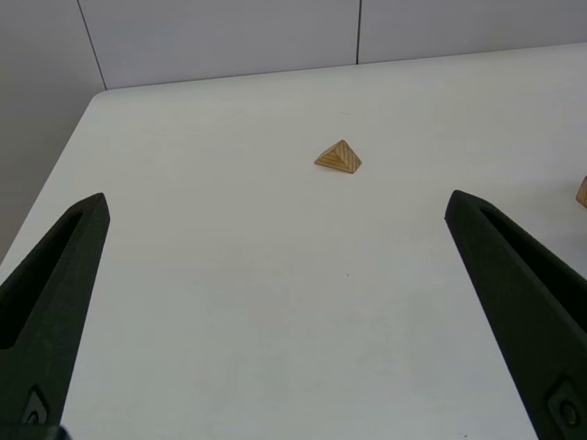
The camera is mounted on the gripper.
the surface at 36,37 depth estimate: 63.2 centimeters
depth of the surface at 112,372: 31.7 centimeters
distance the surface at 572,363 to the surface at 47,362: 8.9 centimeters
true distance the surface at 466,63 to the surface at 112,372: 65.1 centimeters
